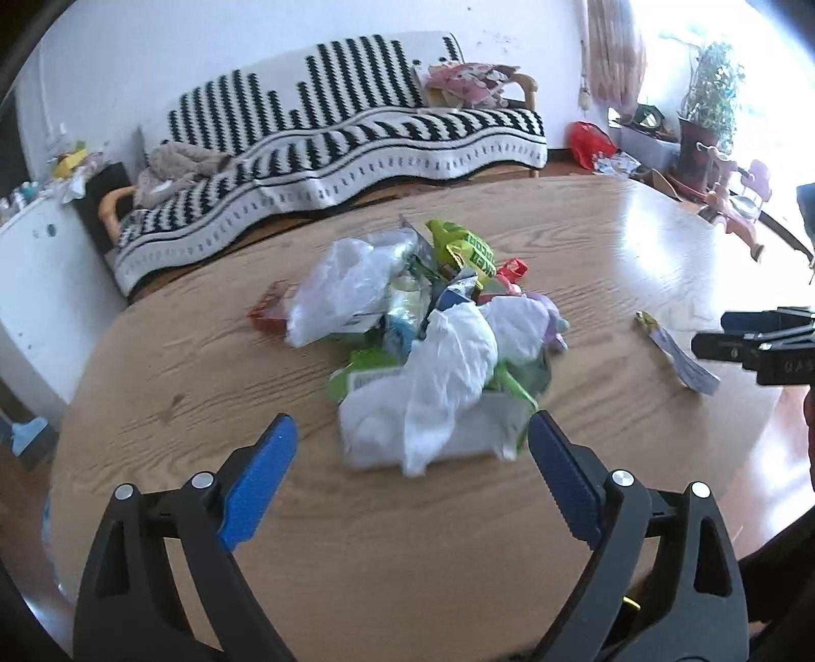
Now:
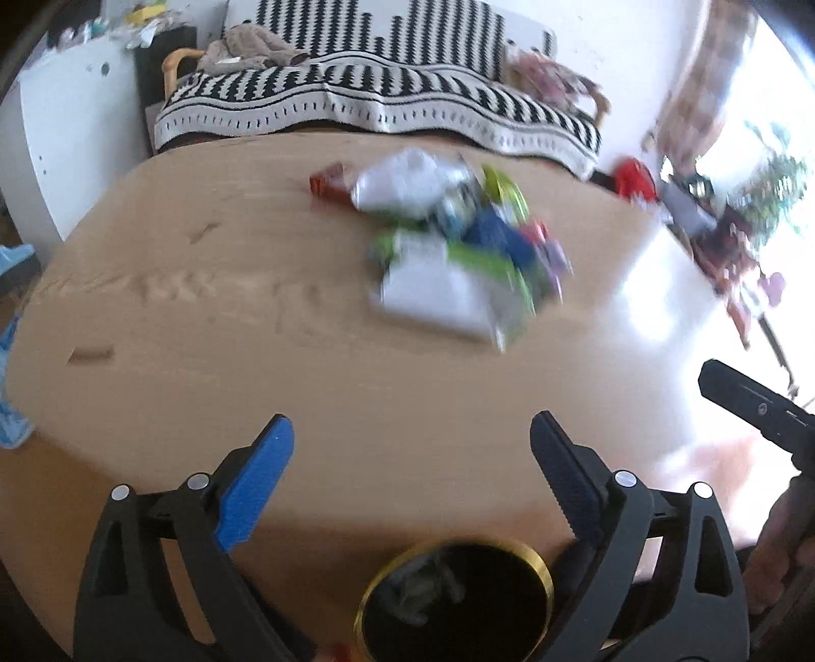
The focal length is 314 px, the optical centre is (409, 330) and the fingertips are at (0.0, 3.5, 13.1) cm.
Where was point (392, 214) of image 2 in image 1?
[338, 335]
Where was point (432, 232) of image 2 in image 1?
[388, 347]
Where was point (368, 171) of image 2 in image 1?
[298, 293]
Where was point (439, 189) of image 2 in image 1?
[383, 282]
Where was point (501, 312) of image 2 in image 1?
[502, 423]
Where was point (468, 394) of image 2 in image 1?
[489, 532]
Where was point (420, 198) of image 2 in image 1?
[364, 304]
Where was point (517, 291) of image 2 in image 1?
[510, 393]
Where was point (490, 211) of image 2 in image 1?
[446, 287]
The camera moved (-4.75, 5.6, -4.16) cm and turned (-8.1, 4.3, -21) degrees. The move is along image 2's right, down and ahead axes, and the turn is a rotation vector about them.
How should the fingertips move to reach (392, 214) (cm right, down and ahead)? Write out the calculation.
Same point in image 1: (338, 335)
Lens distortion: small
Corrected for the turn = (338, 335) rotated by (8.1, -4.3, 21) degrees = (323, 260)
Parallax in x = 323 - 392 = -69 px
Pixels from centre = 323 - 409 = -86 px
Depth = (focal length · move right - pixels from centre · move ahead) / parallax = (314 · (-4.75) - (-86) · (-4.16)) / (-69) = (-1491.5 - 357.76) / (-69) = -1849.26 / (-69) = 26.8 cm
Right of the camera ≈ -1.5 cm
Down from the camera ≈ -10.4 cm
From the fingertips = (right, down, depth) - fingertips = (-1.5, -10.4, 26.8) - (0.0, 3.5, 13.1) = (-1.5, -13.9, 13.7) cm
Between the fingers? no
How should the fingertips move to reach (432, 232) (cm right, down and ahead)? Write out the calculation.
Same point in image 1: (388, 347)
Lens distortion: small
Corrected for the turn = (388, 347) rotated by (8.1, -4.3, 21) degrees = (368, 290)
Parallax in x = 368 - 432 = -64 px
Pixels from centre = 368 - 409 = -41 px
Depth = (focal length · move right - pixels from centre · move ahead) / parallax = (314 · (-4.75) - (-41) · (-4.16)) / (-64) = (-1491.5 - 170.56) / (-64) = -1662.06 / (-64) = 26.0 cm
Right of the camera ≈ 2.0 cm
Down from the camera ≈ -8.4 cm
From the fingertips = (right, down, depth) - fingertips = (2.0, -8.4, 26.0) - (0.0, 3.5, 13.1) = (2.0, -11.9, 12.9) cm
Between the fingers? no
